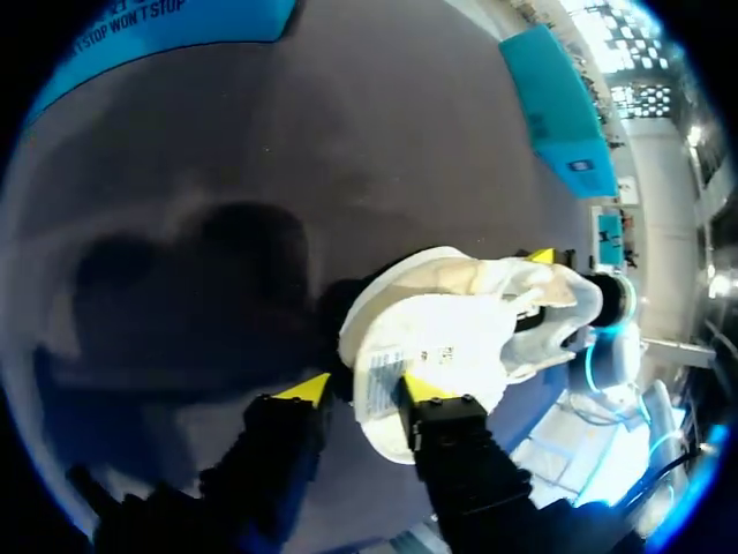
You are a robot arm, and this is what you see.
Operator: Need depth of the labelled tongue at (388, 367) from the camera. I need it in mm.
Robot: The labelled tongue at (388, 367) sits about 114 millimeters away.
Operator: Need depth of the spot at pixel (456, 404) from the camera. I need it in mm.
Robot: The spot at pixel (456, 404) sits about 84 millimeters away.
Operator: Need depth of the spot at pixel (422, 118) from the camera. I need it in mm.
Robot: The spot at pixel (422, 118) sits about 186 millimeters away.
